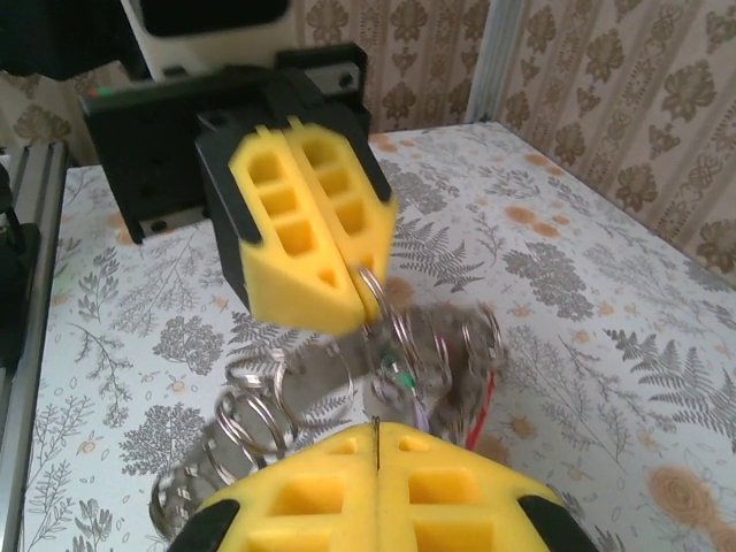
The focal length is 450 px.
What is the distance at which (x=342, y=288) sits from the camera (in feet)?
0.41

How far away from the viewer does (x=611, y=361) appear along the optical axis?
1.387 feet

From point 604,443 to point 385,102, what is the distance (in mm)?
667

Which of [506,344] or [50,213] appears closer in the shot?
[506,344]

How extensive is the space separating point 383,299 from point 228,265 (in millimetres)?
58

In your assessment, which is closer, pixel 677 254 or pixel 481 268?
pixel 481 268

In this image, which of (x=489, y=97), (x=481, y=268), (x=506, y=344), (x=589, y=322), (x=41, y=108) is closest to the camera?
(x=506, y=344)

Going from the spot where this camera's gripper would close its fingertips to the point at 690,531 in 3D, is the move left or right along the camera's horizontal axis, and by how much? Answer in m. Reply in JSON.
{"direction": "right", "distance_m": 0.223}

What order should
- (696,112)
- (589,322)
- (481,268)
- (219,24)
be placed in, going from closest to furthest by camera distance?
(219,24) < (589,322) < (481,268) < (696,112)

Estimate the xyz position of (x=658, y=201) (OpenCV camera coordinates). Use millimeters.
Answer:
(400, -103, 620)

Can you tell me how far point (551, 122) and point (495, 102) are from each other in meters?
0.15

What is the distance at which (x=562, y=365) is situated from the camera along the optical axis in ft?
1.36

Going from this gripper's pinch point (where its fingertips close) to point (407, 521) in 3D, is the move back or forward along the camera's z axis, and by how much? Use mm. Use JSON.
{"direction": "back", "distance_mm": 35}

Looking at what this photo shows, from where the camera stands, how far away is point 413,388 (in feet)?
0.42

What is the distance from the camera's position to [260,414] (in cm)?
11.6

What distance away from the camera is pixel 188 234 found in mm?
515

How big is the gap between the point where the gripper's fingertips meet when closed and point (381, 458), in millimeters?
19

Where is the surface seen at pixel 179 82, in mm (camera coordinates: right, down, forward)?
(-60, -61, 141)

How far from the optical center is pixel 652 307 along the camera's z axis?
48.4 cm

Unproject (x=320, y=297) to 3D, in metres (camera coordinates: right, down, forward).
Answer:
(-0.014, 0.006, 0.124)

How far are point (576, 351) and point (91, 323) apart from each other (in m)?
0.45

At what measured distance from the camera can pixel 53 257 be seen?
1.552ft

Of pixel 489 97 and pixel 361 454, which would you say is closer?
pixel 361 454

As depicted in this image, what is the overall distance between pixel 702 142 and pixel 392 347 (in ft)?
2.03

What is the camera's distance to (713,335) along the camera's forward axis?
46.1 cm

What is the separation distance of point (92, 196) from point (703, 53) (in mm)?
765

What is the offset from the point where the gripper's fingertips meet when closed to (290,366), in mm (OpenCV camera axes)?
(-23, -11, 28)
